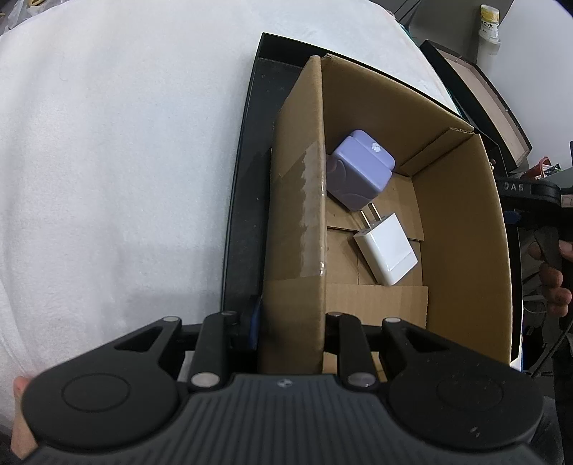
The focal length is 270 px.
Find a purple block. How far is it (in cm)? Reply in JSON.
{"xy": [359, 168], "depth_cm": 17.4}
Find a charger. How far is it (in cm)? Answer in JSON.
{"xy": [383, 243], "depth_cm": 19.0}
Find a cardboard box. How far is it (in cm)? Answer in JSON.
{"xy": [442, 196], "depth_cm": 20.5}
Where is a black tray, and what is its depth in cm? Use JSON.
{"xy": [281, 58], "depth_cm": 24.9}
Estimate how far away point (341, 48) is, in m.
0.29
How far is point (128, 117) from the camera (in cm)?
18.3
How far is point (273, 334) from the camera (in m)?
0.13
